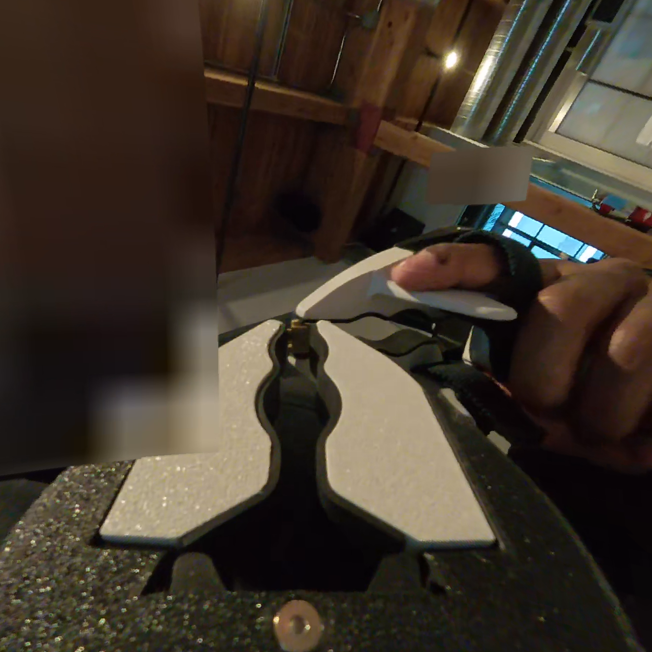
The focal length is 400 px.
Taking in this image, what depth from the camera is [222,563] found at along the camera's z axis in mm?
67

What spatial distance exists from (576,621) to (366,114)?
370.1 cm

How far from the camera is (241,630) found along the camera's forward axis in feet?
0.150

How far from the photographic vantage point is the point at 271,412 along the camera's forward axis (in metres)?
0.101

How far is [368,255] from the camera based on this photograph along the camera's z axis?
15.228 feet

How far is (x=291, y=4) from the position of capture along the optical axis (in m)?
2.725

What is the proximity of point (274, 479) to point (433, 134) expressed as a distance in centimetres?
495.5

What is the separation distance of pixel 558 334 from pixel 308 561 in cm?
16.2

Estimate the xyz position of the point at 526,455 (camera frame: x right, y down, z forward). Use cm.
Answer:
(11.4, 7.6, 23.4)

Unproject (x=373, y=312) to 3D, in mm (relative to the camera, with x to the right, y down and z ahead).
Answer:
(18, -5, 158)

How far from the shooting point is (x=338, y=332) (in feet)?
0.389

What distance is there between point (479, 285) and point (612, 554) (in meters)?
0.175

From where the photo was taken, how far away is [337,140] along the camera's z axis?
3.562m

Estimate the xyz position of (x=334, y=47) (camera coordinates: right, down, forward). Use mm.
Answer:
(40, -2166, 3288)

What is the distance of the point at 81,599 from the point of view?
1.98 inches

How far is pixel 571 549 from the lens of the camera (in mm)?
63

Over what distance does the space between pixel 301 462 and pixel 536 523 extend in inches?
7.55
